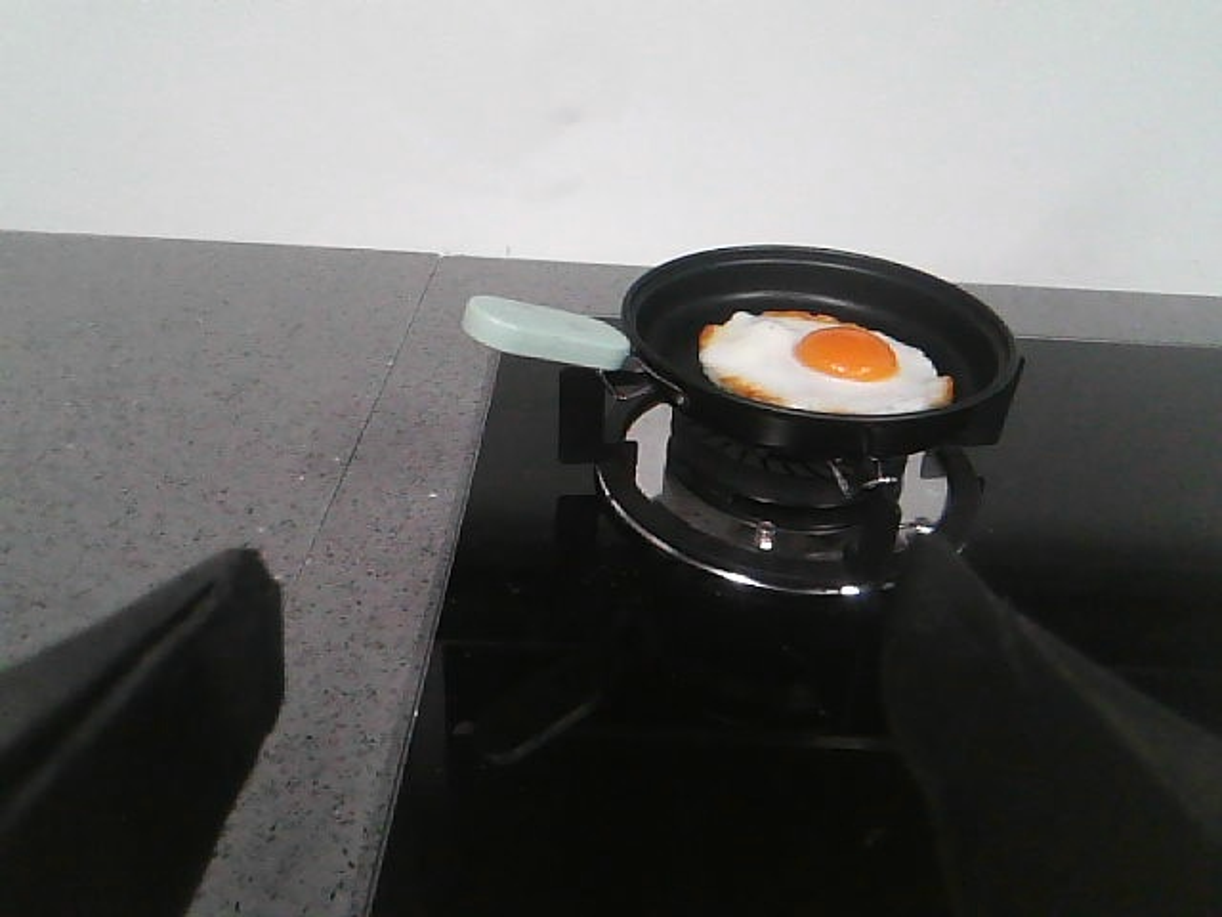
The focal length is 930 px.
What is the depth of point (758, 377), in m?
0.390
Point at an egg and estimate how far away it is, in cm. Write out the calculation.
Location: (804, 362)
Opposite edges: (700, 343), (951, 385)
Apparent size = sqrt((951 - 700)^2 + (385 - 343)^2) = 254 px
True size: about 10.7 cm
Depth = focal length * true size / apparent size = 930 * 10.7 / 254 = 39.2 cm
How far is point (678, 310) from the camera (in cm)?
45.3
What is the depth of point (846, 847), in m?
0.285
